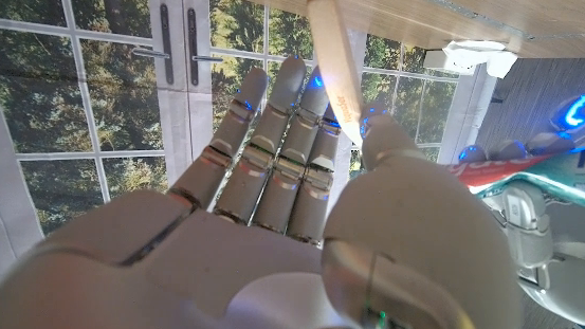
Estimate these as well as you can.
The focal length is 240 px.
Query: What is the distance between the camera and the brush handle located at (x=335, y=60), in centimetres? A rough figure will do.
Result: Estimated at 11 cm.
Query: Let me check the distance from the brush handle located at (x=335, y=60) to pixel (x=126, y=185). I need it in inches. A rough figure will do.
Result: Roughly 22 in in a straight line.
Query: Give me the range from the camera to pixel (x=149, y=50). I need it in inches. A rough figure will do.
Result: 17 in, roughly.
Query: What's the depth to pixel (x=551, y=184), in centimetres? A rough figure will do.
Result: Estimated at 13 cm.
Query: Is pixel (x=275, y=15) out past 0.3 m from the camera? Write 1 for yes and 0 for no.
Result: 1
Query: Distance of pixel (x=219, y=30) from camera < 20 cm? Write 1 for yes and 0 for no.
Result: 0
